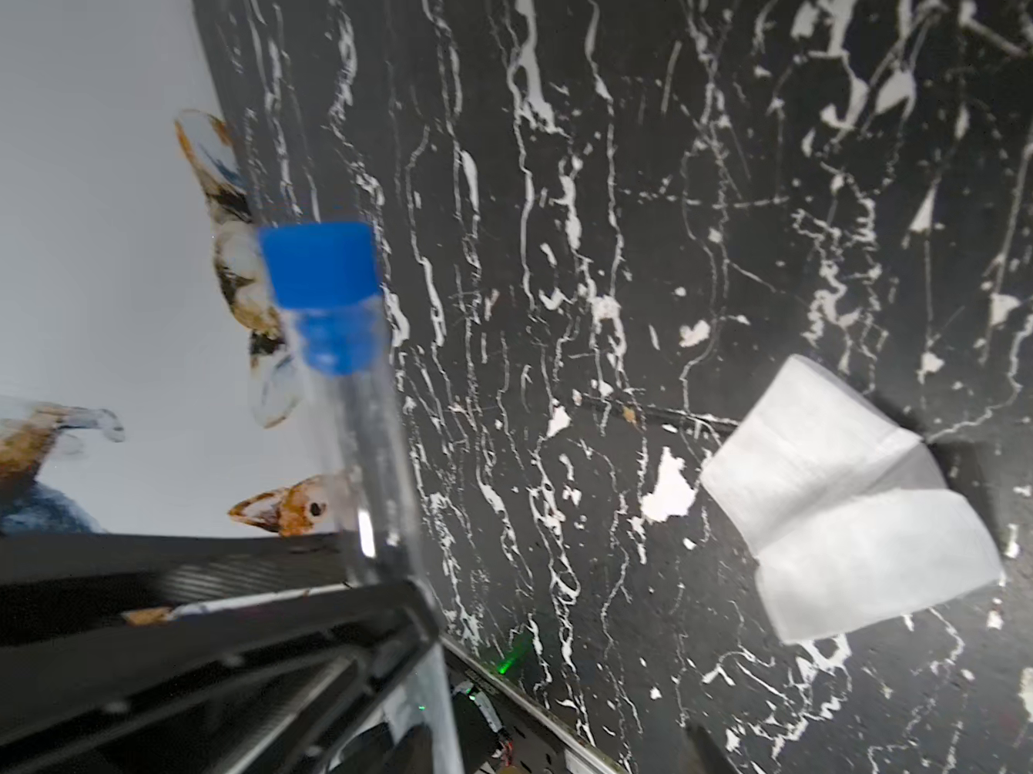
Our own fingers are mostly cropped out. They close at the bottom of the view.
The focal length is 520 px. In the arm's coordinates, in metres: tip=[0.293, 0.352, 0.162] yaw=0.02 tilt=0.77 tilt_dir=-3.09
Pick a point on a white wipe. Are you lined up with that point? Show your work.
White wipe: at (847, 500)
Going straight down, the gripper lands at: (839, 465)
Error right in the image ≈ 0.006 m
Error up in the image ≈ -0.010 m
Image right, in the arm's axes = (cos(yaw), sin(yaw)) = (cos(0.02), sin(0.02)) = (1.000, 0.020)
Image up, in the arm's axes = (-sin(yaw), cos(yaw)) = (-0.020, 1.000)
Move = error right × image right + error up × image up = 0.006 × (1.000, 0.020) + (-0.010) × (-0.020, 1.000) = (0.006, -0.010) m
New position = tip + move = (0.293, 0.352) + (0.006, -0.010) = (0.299, 0.342) m
Distance to move = √(0.006² + (-0.010)²) = 0.012 m
Lined up (within 0.02 m)? 0.012 < 0.02, so yes
